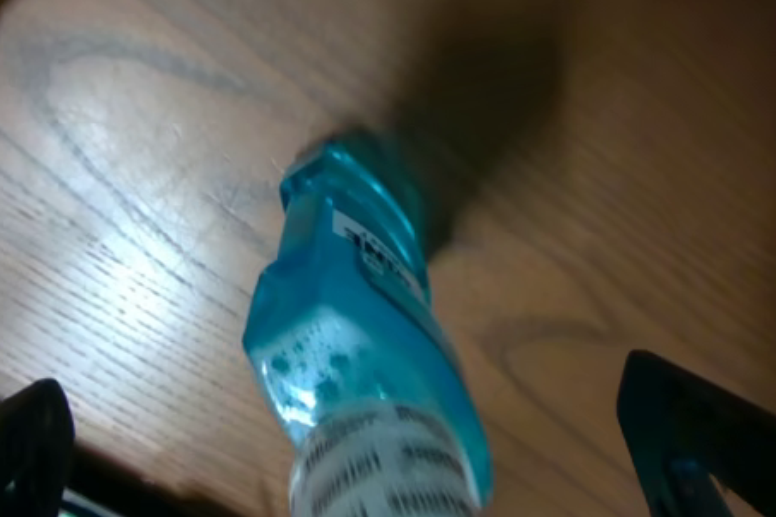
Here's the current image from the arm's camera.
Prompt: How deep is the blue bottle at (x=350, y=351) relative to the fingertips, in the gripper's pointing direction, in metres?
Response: about 0.016 metres

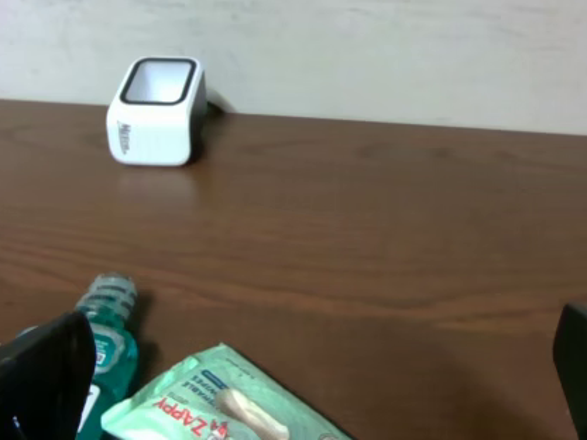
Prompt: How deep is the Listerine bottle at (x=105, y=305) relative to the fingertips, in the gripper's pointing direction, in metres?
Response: about 0.151 metres

